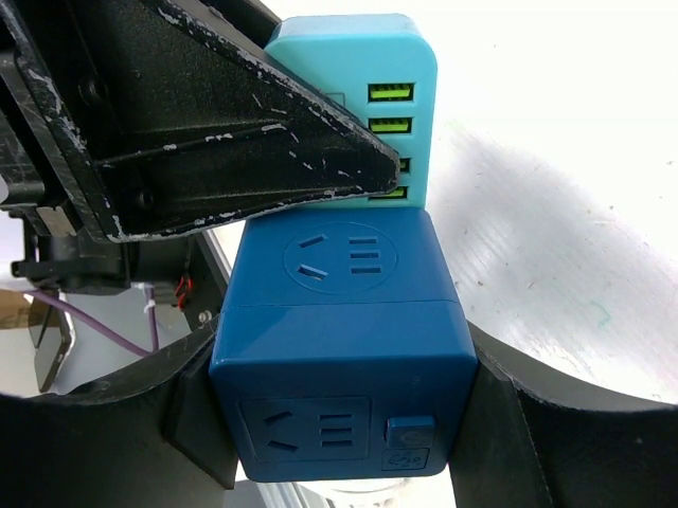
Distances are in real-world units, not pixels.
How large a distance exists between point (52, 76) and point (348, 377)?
89 mm

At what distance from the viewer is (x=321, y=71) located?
10.9 cm

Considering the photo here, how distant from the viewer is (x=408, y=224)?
12.5cm

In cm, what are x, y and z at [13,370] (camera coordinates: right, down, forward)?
(-61.4, 20.3, 75.6)

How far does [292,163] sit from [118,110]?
0.148 ft

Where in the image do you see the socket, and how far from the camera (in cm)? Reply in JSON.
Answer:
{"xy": [339, 319], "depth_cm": 9.6}

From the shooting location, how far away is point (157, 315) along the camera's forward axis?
514mm

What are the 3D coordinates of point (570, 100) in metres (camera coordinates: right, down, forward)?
(0.121, -0.087, 0.223)

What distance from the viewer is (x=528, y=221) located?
237 millimetres

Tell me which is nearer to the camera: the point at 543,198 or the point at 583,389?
the point at 583,389

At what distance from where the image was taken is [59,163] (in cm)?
9.8

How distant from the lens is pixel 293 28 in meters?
0.110

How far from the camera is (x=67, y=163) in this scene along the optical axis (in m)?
0.098

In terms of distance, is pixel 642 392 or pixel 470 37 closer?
pixel 642 392

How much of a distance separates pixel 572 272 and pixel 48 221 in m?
0.230

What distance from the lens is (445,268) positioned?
0.364 feet

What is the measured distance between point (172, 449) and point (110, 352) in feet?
1.972

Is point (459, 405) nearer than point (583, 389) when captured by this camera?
No
